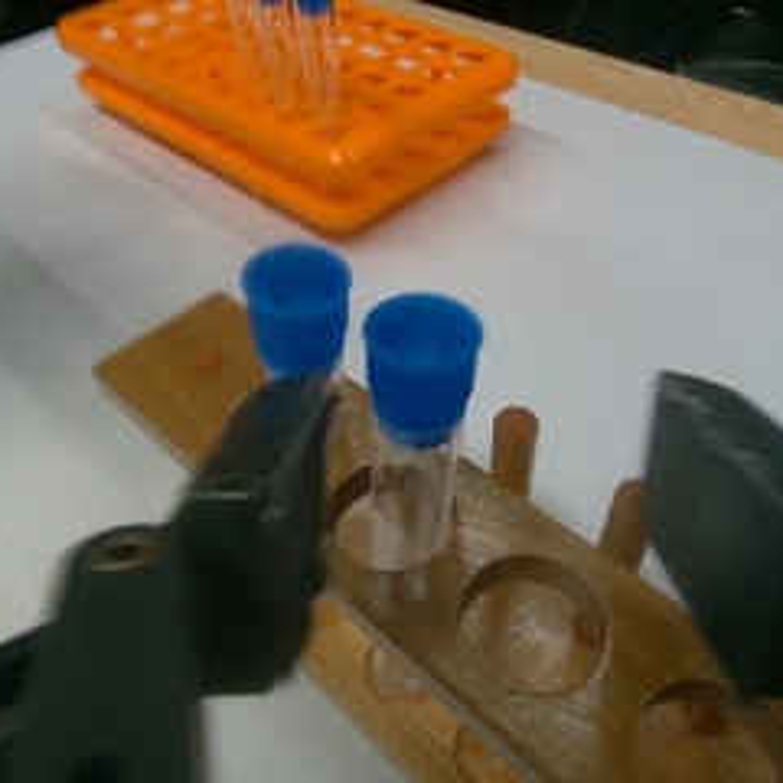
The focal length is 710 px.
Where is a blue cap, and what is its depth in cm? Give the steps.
Position in the image: (425, 334)
Edge pixels: (367, 370), (474, 370)
Size in pixels = 474 − 367 = 107 px
Real size ≈ 1.4 cm
Depth = focal length × real size ÷ size in pixels = 710 × 1.4 ÷ 107 = 9.3 cm
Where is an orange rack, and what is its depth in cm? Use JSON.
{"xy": [334, 168], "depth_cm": 28.6}
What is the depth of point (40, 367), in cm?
27.8
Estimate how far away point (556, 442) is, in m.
0.240
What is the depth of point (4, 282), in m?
0.315
